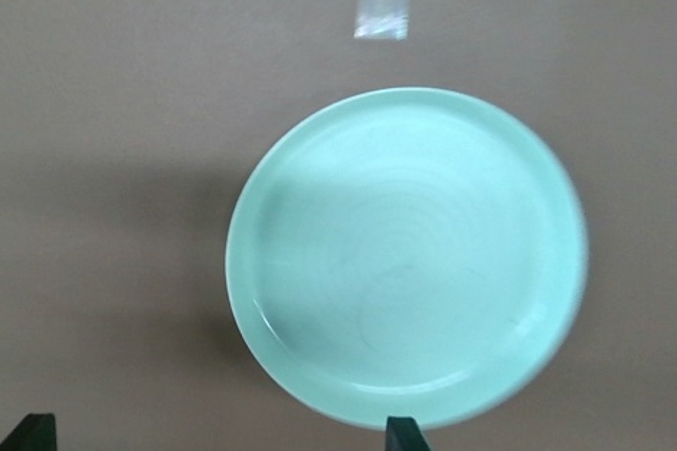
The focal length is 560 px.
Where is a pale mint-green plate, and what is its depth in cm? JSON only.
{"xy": [405, 258], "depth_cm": 30.3}
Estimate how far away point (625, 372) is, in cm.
31.5
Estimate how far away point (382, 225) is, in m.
0.300
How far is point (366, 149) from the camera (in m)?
0.291
